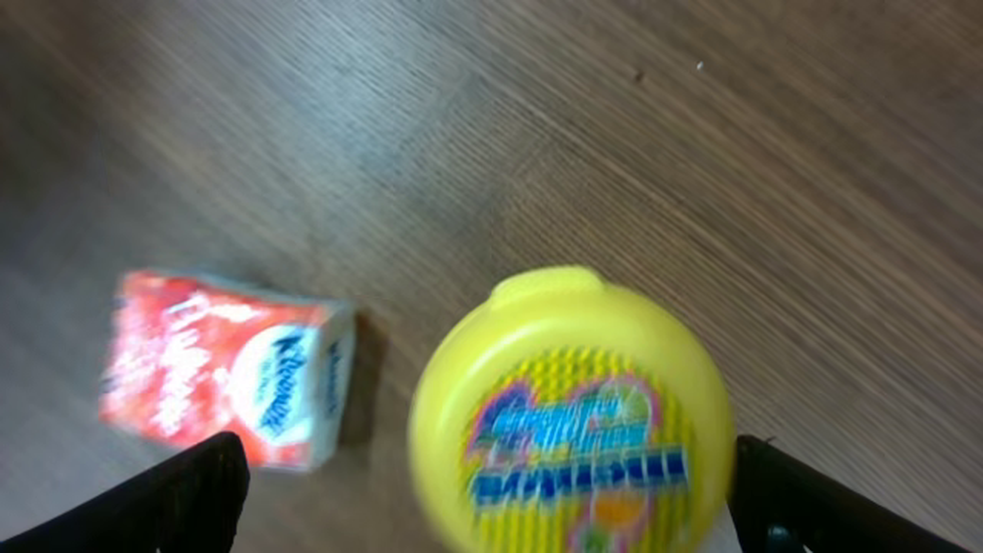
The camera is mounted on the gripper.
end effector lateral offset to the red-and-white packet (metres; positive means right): -0.075
